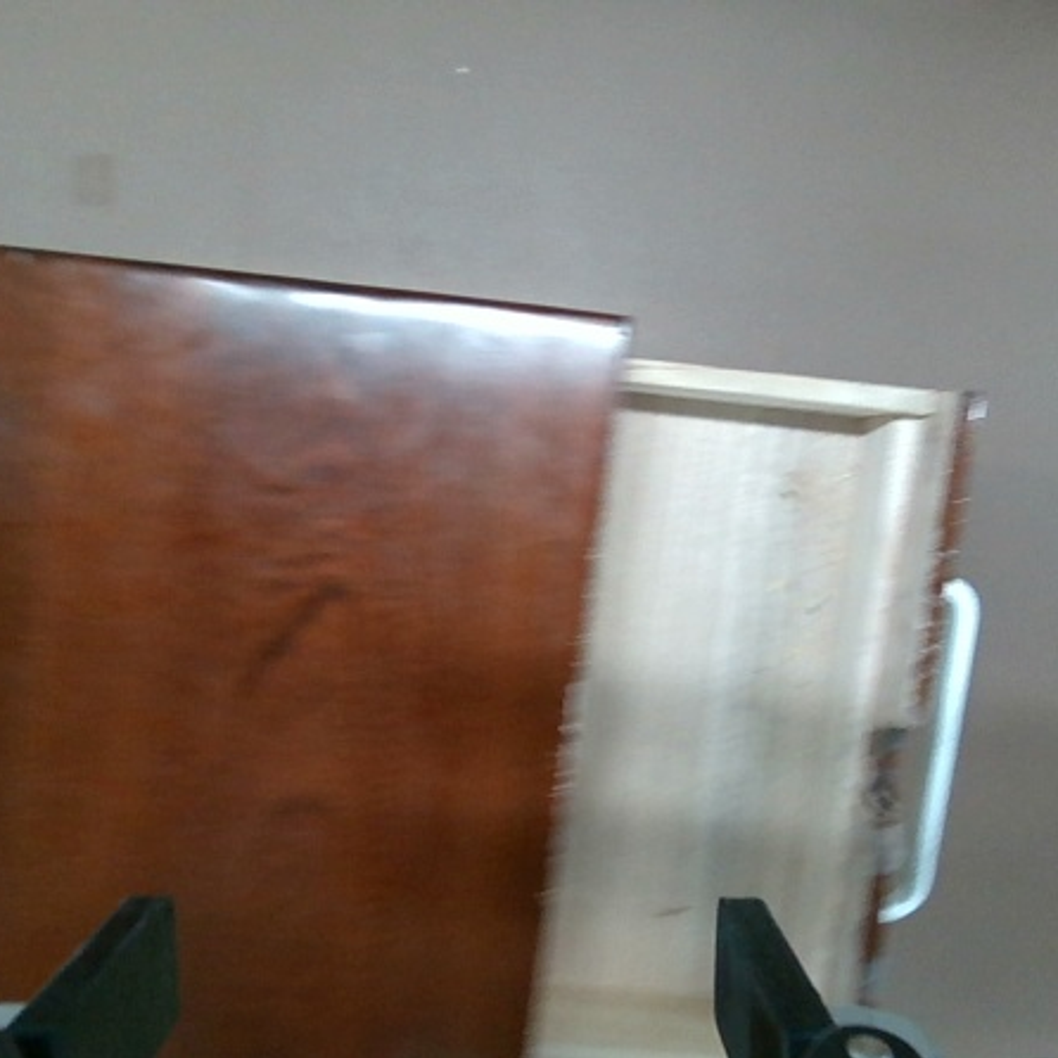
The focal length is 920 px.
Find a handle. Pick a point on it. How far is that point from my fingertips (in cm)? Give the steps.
Where the fingertips would meet: at (447, 927), depth ≈ 16.4 cm
Handle: at (902, 902), depth ≈ 42.6 cm
Ahead = object depth - fingertip depth = 42.6 - 16.4 = 26.2 cm
Right of the fingertips ≈ 19.5 cm
Down from the fingertips ≈ 8.8 cm
Total distance = √(ahead² + right² + down²) = √(26.2² + 19.5² + 8.8²) = 33.8 cm
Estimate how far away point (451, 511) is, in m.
0.353
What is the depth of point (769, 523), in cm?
43.5
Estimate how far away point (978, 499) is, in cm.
54.5
